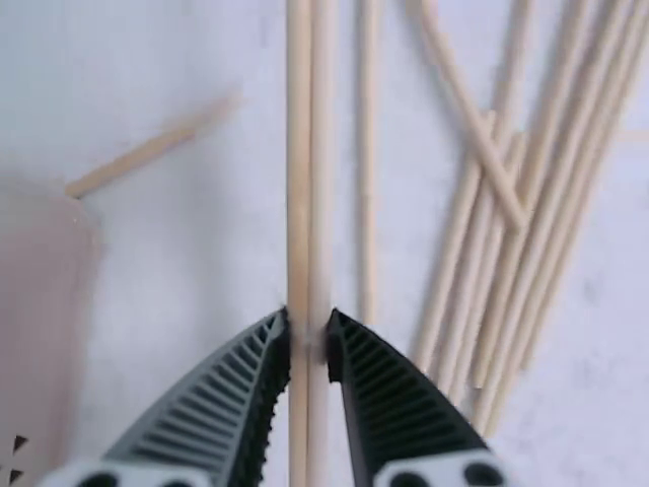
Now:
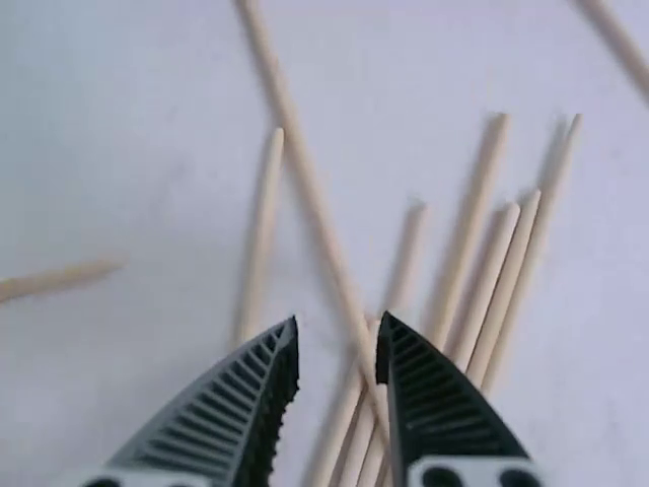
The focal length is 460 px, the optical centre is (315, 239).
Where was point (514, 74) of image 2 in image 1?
out of view
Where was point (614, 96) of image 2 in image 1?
out of view
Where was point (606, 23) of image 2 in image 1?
out of view
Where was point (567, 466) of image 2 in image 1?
out of view
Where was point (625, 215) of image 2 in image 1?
out of view
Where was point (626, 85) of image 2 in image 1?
out of view
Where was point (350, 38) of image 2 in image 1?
out of view
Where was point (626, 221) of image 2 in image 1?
out of view
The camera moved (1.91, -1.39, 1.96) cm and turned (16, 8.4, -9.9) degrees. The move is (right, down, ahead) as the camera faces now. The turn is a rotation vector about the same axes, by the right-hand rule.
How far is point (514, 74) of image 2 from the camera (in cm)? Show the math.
In image 1: out of view, so can't triangulate
Estimated depth ~ 16.2 cm
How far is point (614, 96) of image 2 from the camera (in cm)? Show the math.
In image 1: out of view, so can't triangulate
Estimated depth ~ 16.5 cm
